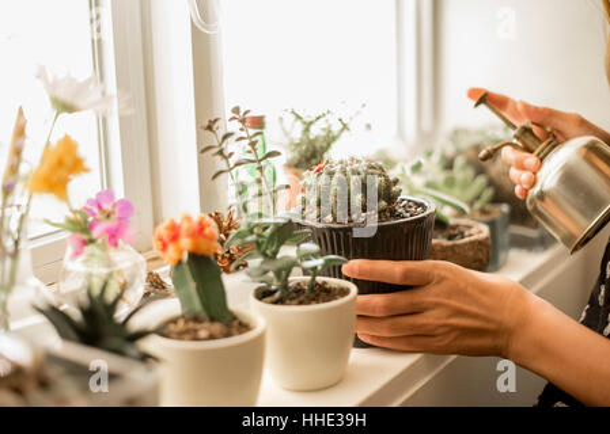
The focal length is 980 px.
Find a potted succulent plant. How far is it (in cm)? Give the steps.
Pixel: (201, 324)
Opposite edges: (180, 221), (219, 404)
Apparent span = sqrt((219 - 180)^2 + (404 - 221)^2) = 187 px
Real span: about 15.4 cm
Depth = focal length * real span / apparent span = 980 * 15.4 / 187 = 80.7 cm
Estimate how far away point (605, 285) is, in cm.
113.4
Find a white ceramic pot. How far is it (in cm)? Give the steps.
Pixel: (205, 362)
Opposite edges: (133, 323), (260, 381)
Apparent span = sqrt((260 - 133)^2 + (381 - 323)^2) = 140 px
Real span: about 11.3 cm
Depth = focal length * real span / apparent span = 980 * 11.3 / 140 = 79.1 cm
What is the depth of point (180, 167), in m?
1.131
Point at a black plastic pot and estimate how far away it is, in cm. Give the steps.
Pixel: (377, 246)
Opposite edges: (322, 254), (431, 235)
Apparent span = sqrt((431 - 322)^2 + (254 - 235)^2) = 111 px
Real span: about 11.1 cm
Depth = focal length * real span / apparent span = 980 * 11.1 / 111 = 98.0 cm
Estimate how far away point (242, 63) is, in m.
1.247
